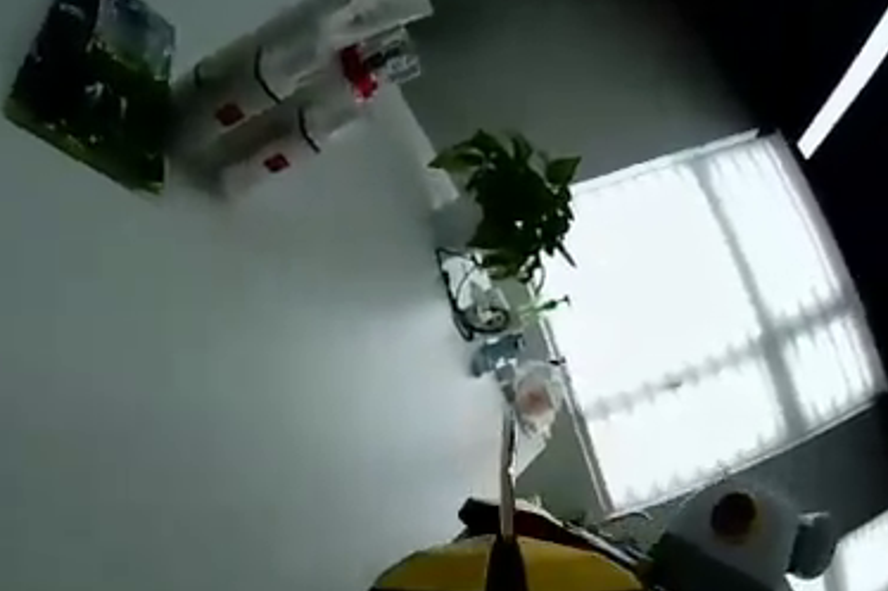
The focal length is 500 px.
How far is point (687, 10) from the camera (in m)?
2.717
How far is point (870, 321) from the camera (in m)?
2.326
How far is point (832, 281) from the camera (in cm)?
239.7
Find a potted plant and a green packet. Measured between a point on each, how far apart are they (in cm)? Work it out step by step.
Potted plant: pixel (514, 207), depth: about 113.7 cm
Green packet: pixel (100, 70), depth: about 19.2 cm
Difference in the image plane: about 27.5 cm
Depth difference = 113.7 - 19.2 = 94.5 cm
Total distance = sqrt(difference in the image plane^2 + depth difference^2) = sqrt(27.5^2 + 94.5^2) = 98.4 cm
